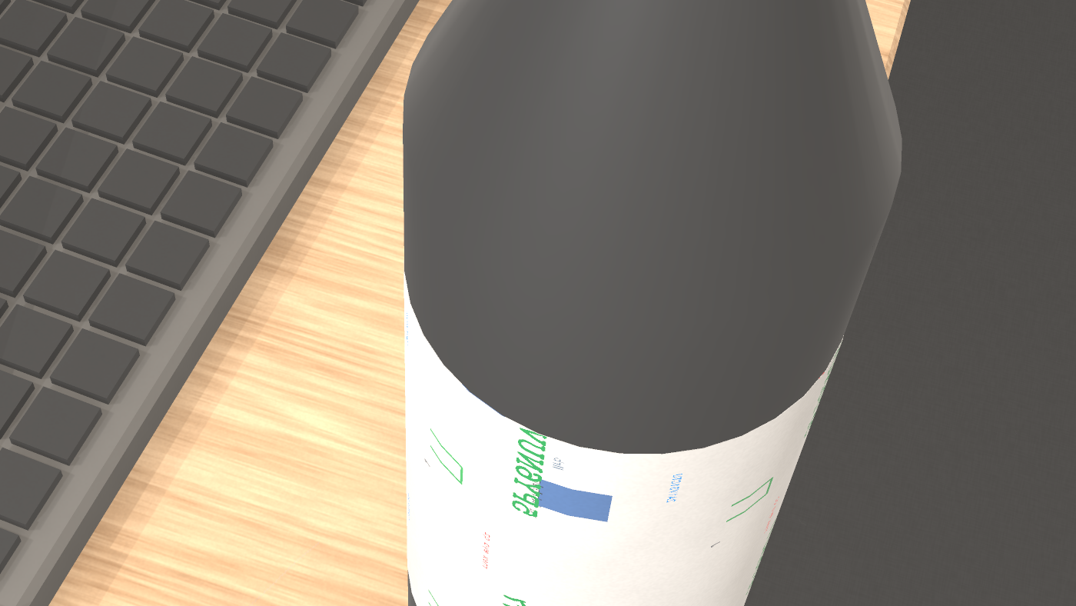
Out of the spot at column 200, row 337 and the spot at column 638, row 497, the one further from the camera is the spot at column 200, row 337.
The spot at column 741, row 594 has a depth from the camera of 33.9 centimetres.
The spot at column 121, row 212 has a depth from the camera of 45.0 centimetres.
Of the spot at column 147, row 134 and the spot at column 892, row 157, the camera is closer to the spot at column 892, row 157.
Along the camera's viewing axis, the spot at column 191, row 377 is 44.1 centimetres out.
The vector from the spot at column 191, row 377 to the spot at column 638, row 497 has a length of 19.9 centimetres.
